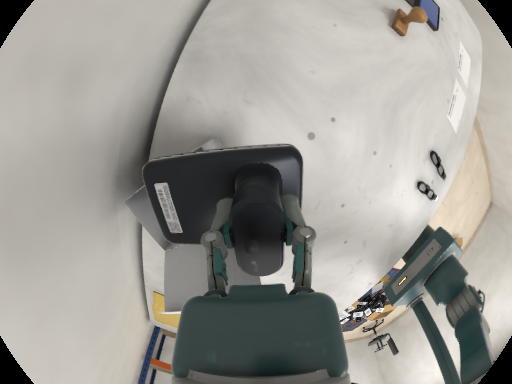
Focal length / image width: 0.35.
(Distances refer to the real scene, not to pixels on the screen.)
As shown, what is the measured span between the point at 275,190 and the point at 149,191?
11.2 centimetres

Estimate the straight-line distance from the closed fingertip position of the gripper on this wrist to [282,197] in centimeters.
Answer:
2.0

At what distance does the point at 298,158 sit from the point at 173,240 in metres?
0.141

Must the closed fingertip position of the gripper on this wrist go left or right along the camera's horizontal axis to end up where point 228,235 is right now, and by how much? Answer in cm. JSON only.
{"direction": "left", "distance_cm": 1.7}

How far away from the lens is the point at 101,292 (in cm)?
19.3

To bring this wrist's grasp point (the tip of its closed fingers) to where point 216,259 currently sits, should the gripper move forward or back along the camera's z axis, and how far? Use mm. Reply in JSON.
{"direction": "back", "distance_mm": 37}

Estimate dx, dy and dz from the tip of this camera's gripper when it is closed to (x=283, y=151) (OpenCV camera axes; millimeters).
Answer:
(18, -45, 5)

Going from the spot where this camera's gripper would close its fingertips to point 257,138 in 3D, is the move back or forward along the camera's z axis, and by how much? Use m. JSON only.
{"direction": "forward", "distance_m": 0.133}

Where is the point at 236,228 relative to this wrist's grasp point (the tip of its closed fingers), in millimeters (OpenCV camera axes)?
(-12, 4, -26)

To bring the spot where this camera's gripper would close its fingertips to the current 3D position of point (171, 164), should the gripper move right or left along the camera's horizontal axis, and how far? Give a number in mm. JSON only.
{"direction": "left", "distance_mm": 68}

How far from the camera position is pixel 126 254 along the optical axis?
29.3 centimetres

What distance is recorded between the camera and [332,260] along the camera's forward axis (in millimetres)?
367

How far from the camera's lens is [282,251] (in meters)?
0.101

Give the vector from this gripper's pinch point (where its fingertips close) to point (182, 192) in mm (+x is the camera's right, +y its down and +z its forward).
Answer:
(-62, -15, 19)

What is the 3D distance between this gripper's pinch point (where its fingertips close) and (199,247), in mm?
143

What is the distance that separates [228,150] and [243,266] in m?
0.084

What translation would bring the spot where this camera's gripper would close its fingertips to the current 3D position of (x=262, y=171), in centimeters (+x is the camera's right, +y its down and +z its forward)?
(0.3, -3.0, 0.3)

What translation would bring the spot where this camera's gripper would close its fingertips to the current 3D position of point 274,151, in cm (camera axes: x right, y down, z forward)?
(1.2, -4.5, 0.5)

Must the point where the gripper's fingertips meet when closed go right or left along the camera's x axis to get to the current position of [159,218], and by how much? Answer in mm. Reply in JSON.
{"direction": "left", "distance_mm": 93}

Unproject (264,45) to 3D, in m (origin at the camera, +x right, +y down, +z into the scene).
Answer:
(0.012, -0.207, 0.190)
